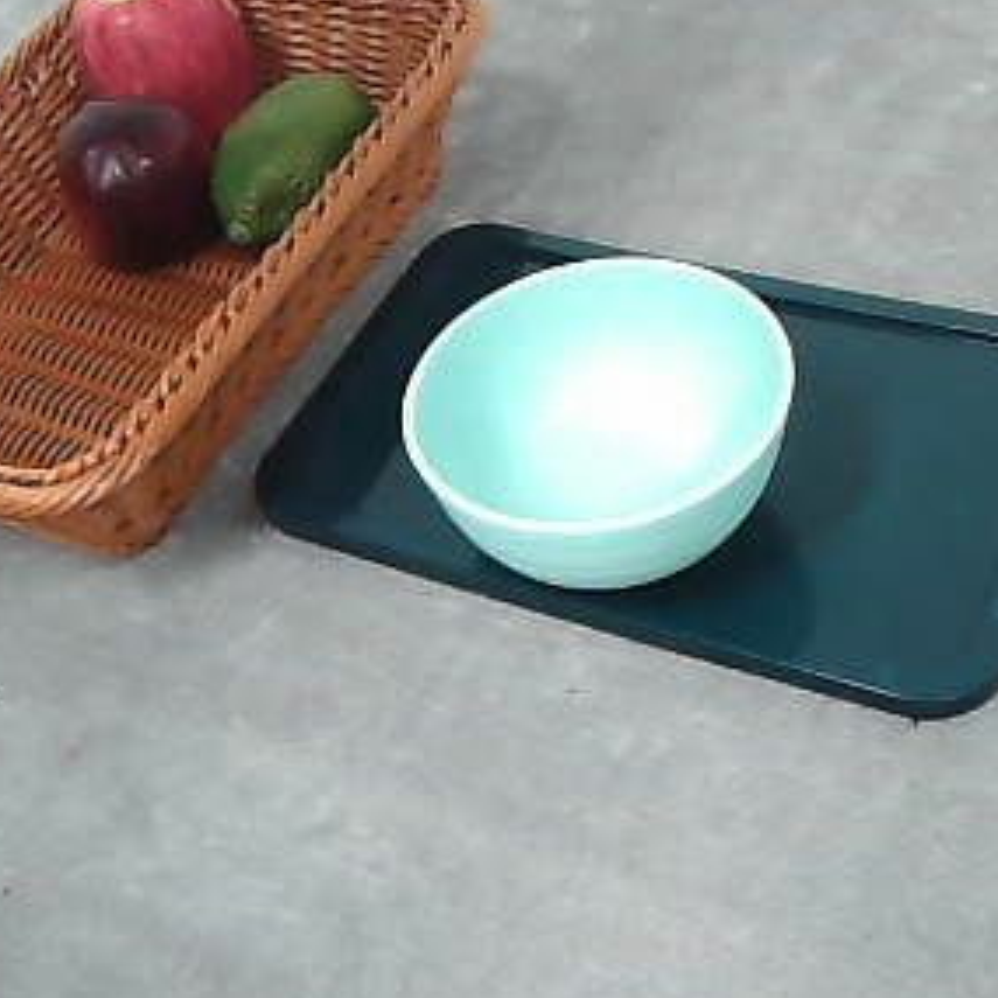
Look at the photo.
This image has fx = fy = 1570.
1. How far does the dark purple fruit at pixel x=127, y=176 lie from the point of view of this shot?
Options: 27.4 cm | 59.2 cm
59.2 cm
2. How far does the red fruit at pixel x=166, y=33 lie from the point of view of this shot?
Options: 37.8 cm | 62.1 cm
62.1 cm
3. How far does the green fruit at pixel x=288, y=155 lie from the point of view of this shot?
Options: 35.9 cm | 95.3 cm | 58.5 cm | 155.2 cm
58.5 cm
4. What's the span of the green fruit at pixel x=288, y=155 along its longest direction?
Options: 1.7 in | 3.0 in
3.0 in
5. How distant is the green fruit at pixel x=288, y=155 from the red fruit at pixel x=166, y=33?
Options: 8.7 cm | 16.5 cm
8.7 cm
